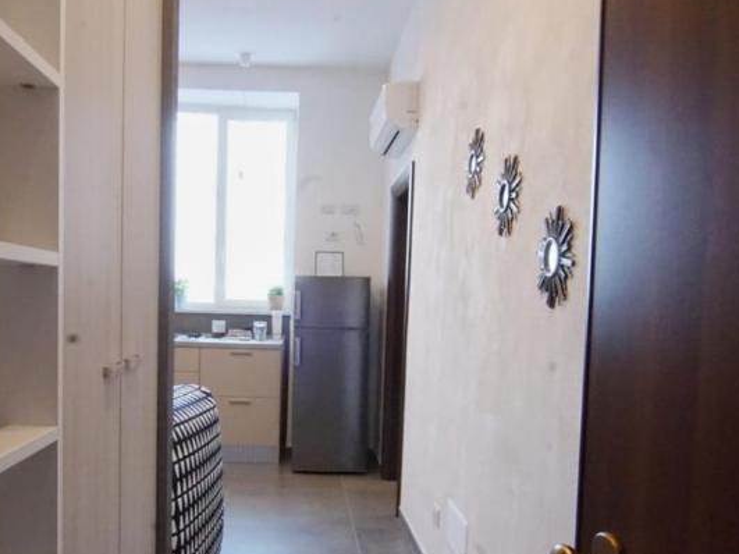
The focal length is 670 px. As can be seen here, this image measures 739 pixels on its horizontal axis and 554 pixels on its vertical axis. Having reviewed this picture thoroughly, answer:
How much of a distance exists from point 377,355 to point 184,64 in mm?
2901

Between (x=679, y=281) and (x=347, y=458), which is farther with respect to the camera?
(x=347, y=458)

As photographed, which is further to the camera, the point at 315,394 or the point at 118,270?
the point at 315,394

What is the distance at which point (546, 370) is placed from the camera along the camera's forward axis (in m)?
1.65

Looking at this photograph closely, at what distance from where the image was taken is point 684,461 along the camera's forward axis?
67cm

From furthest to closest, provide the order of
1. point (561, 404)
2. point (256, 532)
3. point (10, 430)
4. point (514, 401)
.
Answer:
point (256, 532), point (514, 401), point (561, 404), point (10, 430)

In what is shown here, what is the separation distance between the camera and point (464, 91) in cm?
285

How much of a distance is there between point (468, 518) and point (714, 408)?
1.84 metres

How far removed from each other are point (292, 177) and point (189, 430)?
390cm

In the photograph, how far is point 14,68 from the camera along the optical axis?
1021 millimetres

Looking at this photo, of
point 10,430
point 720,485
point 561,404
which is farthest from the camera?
point 561,404

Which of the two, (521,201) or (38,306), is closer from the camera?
(38,306)

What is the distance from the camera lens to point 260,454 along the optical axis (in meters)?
5.29

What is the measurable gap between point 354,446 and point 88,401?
3.82 meters

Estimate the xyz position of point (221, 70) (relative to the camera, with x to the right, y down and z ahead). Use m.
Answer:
(-1.24, -1.68, 5.68)

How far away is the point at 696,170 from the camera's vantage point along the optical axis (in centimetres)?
69

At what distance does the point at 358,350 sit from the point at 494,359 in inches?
118

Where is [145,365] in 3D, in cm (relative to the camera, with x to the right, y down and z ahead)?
(-67, 27, 193)

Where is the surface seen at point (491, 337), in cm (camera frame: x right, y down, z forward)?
(39, 20, 217)

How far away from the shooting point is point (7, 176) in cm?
109

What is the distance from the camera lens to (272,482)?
4.63 meters

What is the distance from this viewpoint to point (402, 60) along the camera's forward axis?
185 inches

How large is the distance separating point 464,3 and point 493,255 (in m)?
1.23
